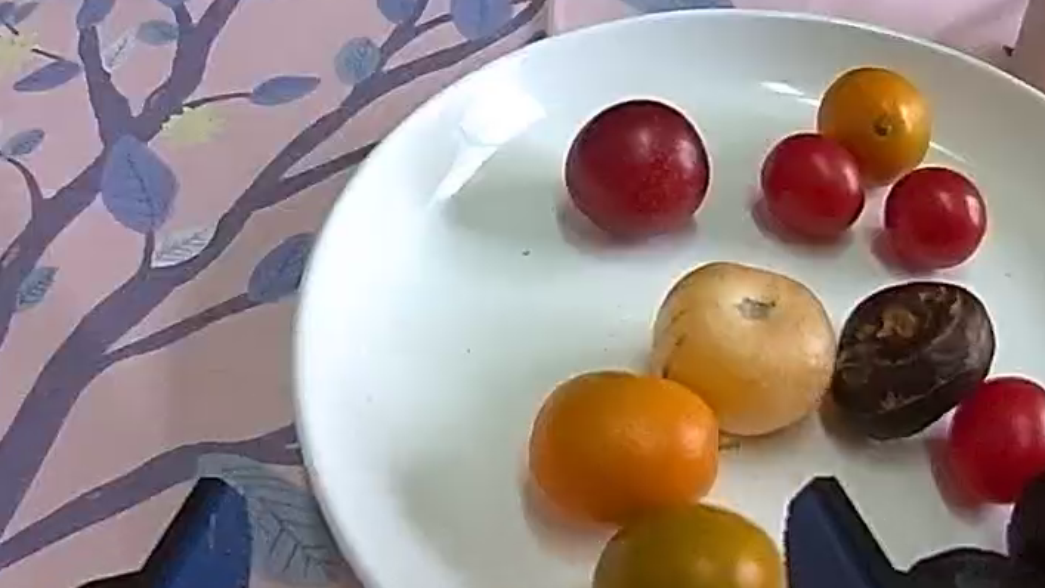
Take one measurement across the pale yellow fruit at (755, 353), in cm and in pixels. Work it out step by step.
Actual span ~ 4.4 cm
Edge pixels: (676, 284), (817, 408)
Span in the image = sqrt((817 - 676)**2 + (408 - 284)**2) = 188 px
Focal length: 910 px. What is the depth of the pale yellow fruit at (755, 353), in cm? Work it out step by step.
Distance from the camera = focal length * actual span / span in the image = 910 * 4.4 / 188 = 21.3 cm
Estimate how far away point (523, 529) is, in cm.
20.0
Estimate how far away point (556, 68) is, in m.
0.28
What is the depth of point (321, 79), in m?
0.34
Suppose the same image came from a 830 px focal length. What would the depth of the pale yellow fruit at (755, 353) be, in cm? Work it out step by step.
Distance from the camera = focal length * actual span / span in the image = 830 * 4.4 / 188 = 19.4 cm
